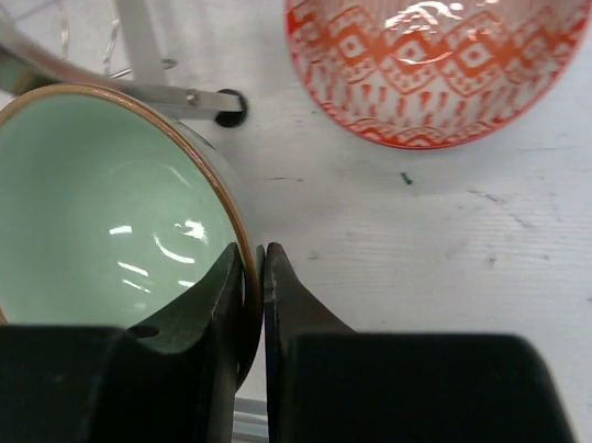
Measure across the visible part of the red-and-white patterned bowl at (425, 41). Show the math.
True span ≈ 11.2 cm
Opposite edges: (288, 42), (578, 42)
Span in pixels = 578 - 288 = 290 px
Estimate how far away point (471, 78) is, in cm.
20.4
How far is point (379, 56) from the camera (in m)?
0.220
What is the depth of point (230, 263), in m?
0.122
